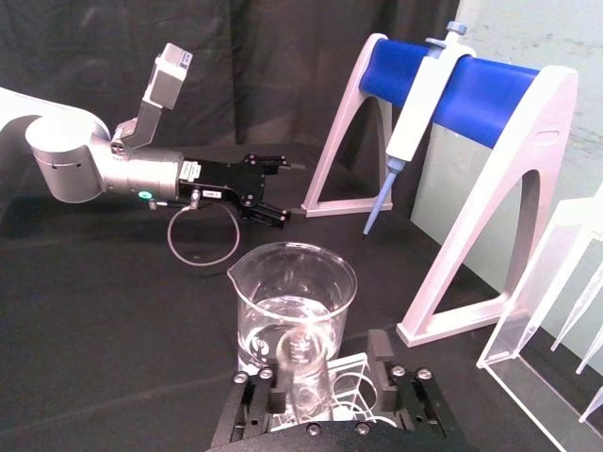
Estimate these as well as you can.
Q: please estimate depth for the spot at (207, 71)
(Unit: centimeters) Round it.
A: It's roughly 75 centimeters from the lens.
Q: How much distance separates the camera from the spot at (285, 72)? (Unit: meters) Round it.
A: I'd estimate 0.81 meters.
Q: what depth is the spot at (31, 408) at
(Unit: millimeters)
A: It's roughly 299 millimeters from the lens.
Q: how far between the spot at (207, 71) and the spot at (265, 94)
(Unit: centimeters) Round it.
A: Around 14 centimeters, point to point.
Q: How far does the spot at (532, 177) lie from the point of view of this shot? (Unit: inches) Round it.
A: I'd estimate 13 inches.
